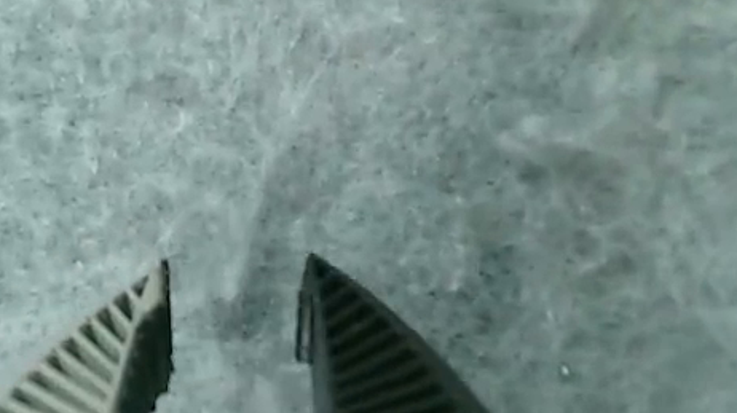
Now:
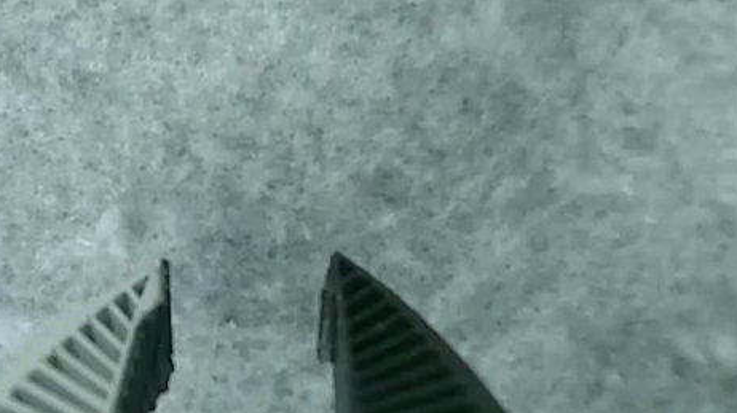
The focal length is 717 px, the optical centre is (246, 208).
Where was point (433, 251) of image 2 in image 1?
[231, 140]
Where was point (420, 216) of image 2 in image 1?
[207, 111]
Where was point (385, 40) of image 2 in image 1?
out of view
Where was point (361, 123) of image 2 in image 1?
[125, 44]
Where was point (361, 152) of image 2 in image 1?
[134, 70]
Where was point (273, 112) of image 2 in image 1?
[45, 60]
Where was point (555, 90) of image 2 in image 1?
out of view
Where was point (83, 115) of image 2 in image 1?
out of view
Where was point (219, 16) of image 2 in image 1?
out of view
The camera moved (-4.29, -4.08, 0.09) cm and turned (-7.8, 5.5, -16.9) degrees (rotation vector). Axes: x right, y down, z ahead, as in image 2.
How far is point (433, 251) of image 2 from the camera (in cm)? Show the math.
Match in image 1: (231, 140)
Lens distortion: small
With the camera's turn undone = (231, 140) rotated by (7.8, -5.5, 16.9) degrees = (197, 29)
Disparity in x = 197 − 433 = -236 px
Pixels from centre = 197 − 246 = -49 px
Depth = (focal length × move right − pixels from centre × move ahead) / disparity = (717 × (-4.29) − (-49) × 0.09) / (-236) = (-3075.93 − (-4.41)) / (-236) = -3071.52 / (-236) = 13.0 cm
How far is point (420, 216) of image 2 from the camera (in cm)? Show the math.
Match in image 1: (207, 111)
Lens distortion: small
With the camera's turn undone = (207, 111) rotated by (7.8, -5.5, 16.9) degrees = (182, -9)
Disparity in x = 182 − 420 = -238 px
Pixels from centre = 182 − 246 = -64 px
Depth = (focal length × move right − pixels from centre × move ahead) / disparity = (717 × (-4.29) − (-64) × 0.09) / (-238) = (-3075.93 − (-5.76)) / (-238) = -3070.17 / (-238) = 12.9 cm
